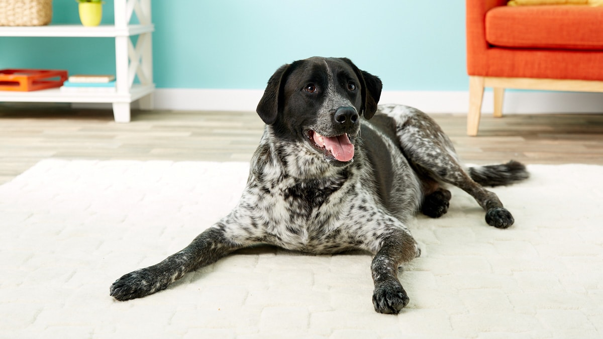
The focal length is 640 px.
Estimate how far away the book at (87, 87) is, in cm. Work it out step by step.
Edges: (61, 86), (115, 86)
Physical size ≈ 37.9 cm
Apparent size = 115 - 61 = 54 px
Depth = focal length × physical size / apparent size = 640 × 37.9 / 54 = 449.2 cm
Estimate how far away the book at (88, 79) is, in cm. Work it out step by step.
Edges: (68, 79), (115, 79)
Physical size ≈ 32.2 cm
Apparent size = 115 - 68 = 47 px
Depth = focal length × physical size / apparent size = 640 × 32.2 / 47 = 438.5 cm
